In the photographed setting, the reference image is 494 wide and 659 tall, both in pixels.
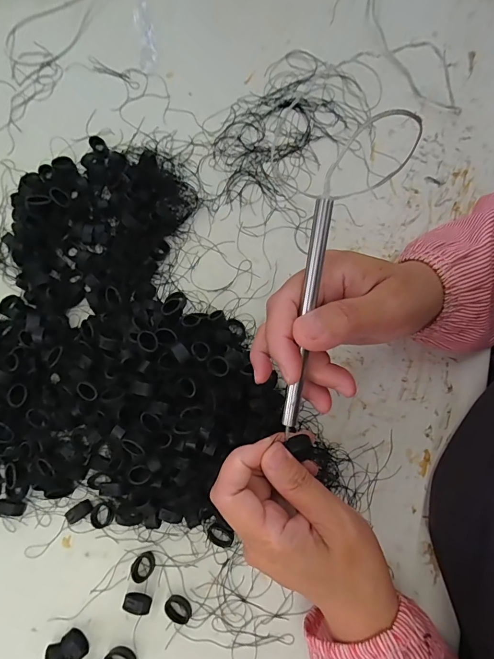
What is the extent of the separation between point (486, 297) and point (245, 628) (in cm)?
29.7

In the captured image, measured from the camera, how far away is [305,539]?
190 mm

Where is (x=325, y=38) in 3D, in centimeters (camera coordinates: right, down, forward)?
(9.2, -32.8, 46.7)

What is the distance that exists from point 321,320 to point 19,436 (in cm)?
26.0

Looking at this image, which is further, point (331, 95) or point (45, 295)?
point (331, 95)

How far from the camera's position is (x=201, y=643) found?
25.8cm

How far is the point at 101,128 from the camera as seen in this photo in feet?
1.377

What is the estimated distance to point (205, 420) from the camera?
272 mm

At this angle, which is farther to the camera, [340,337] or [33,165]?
[33,165]

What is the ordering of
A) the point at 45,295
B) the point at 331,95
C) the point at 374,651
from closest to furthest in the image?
the point at 374,651 < the point at 45,295 < the point at 331,95

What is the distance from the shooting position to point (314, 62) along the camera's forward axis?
0.440 meters

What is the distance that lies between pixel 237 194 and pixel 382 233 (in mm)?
145

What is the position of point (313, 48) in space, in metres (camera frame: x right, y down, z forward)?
(0.076, -0.302, 0.446)

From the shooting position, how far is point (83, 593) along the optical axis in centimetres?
27.5

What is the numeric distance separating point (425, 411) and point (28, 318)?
34.2 centimetres

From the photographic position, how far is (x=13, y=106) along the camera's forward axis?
17.06 inches

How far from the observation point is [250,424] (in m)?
0.272

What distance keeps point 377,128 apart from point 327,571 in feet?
1.334

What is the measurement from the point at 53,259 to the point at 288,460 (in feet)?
0.919

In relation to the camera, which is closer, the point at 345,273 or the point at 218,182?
the point at 345,273

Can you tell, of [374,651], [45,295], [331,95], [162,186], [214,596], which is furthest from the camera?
[331,95]

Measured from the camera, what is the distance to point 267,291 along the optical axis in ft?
1.153

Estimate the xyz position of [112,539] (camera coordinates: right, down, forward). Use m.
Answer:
(-0.107, 0.169, 0.288)
